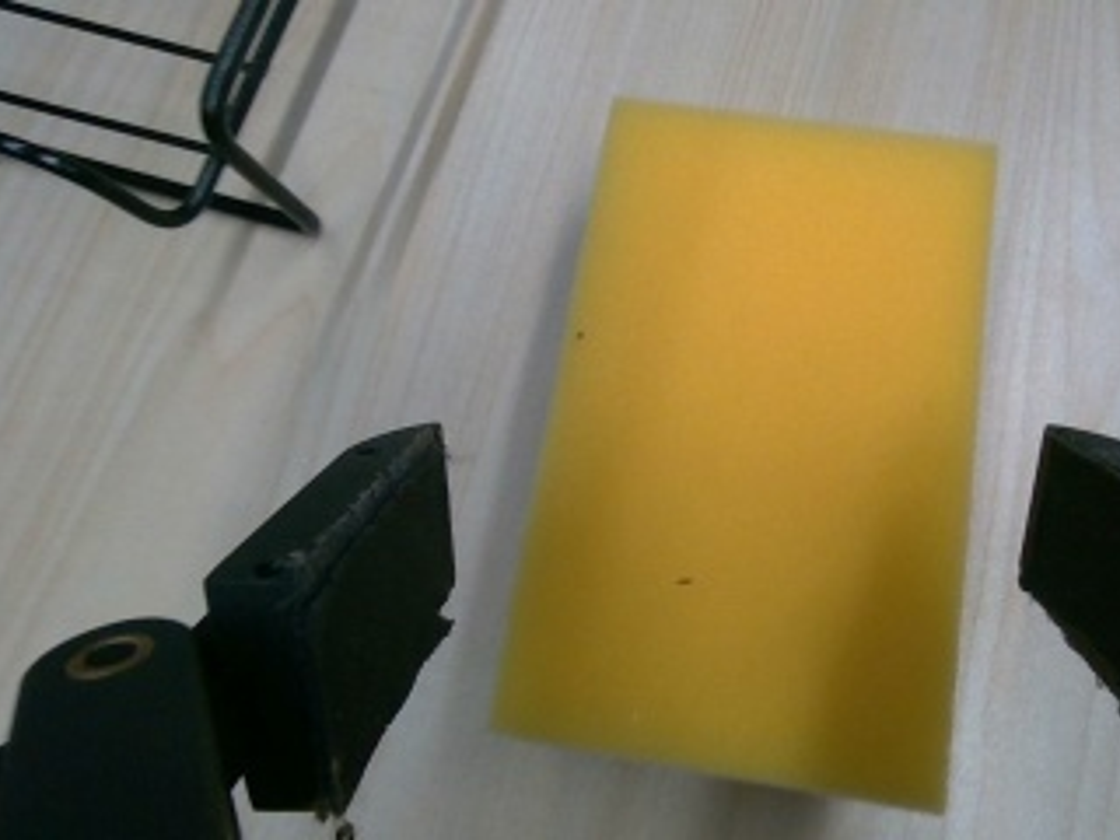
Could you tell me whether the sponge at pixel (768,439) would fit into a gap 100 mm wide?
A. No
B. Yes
B. Yes
